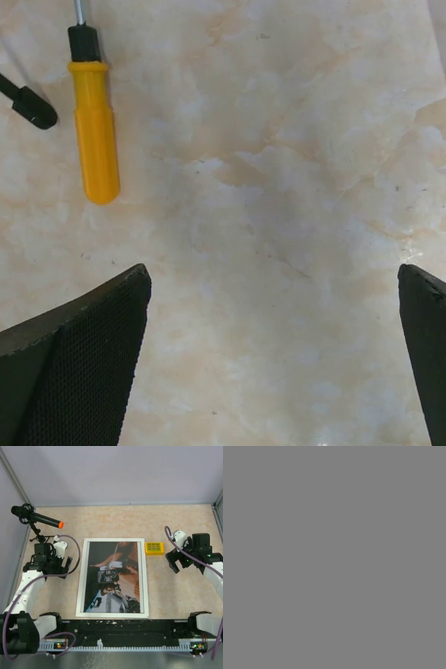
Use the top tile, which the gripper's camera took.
Along the gripper's forward direction, how far do the fingertips have left to the yellow-handled screwdriver seen at (x=95, y=124) (cm)? Roughly is fine.
Answer:
Still 9 centimetres.
Hey, is the hand aimed at the yellow-handled screwdriver seen at (x=95, y=124) to within about 4.2 centimetres? Yes or no?
Answer:
No
